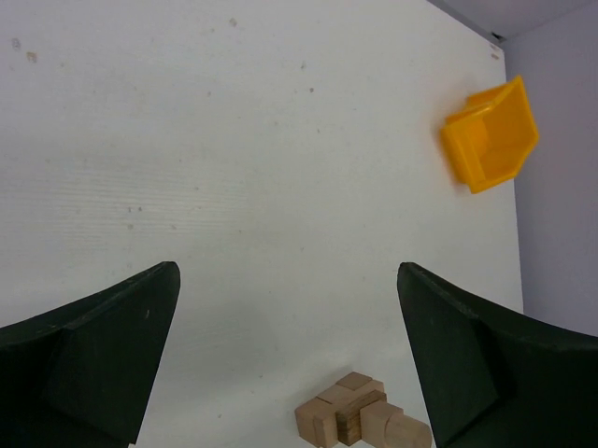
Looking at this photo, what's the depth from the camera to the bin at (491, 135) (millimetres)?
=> 662
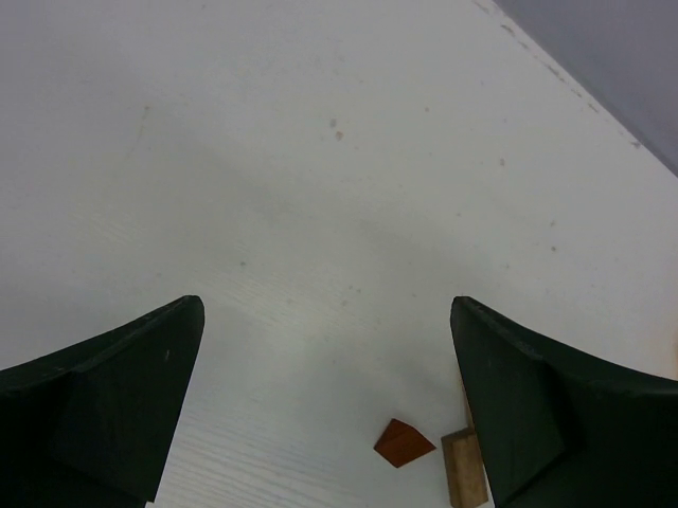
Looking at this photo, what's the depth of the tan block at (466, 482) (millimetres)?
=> 351
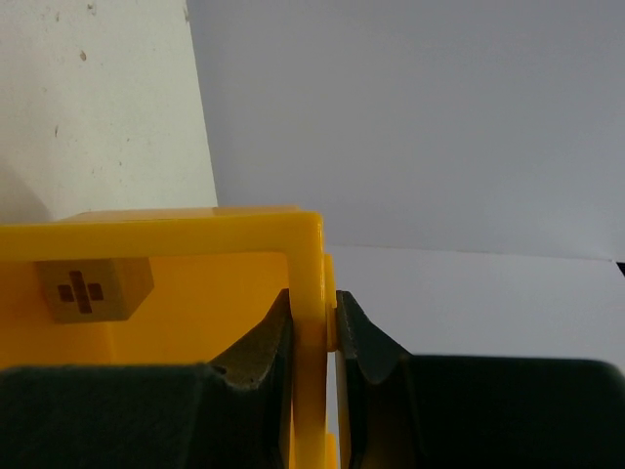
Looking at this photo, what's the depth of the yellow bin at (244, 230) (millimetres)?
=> 103
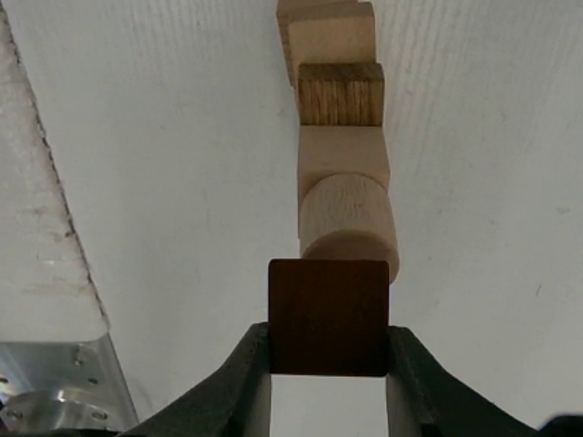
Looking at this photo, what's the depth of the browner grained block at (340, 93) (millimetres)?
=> 192
